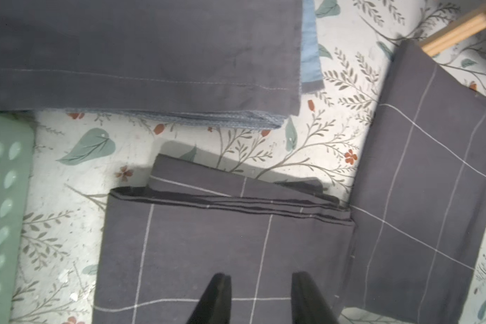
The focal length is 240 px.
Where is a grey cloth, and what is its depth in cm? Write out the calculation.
Pixel: (438, 140)
Edge pixels: (386, 315), (457, 81)
Apparent size = sqrt((457 - 386)^2 + (315 - 81)^2) = 245 px
Real size ≈ 24.3 cm
Depth = focal length * real size / apparent size = 240 * 24.3 / 245 = 23.8 cm
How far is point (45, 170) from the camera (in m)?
0.15
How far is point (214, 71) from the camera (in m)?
0.16
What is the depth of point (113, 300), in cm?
14.6
